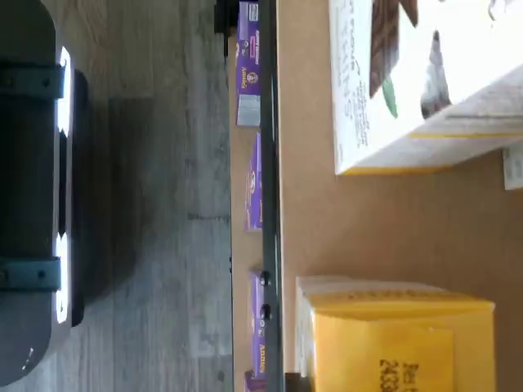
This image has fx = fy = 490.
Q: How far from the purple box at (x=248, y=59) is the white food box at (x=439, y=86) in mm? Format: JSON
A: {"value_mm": 620}
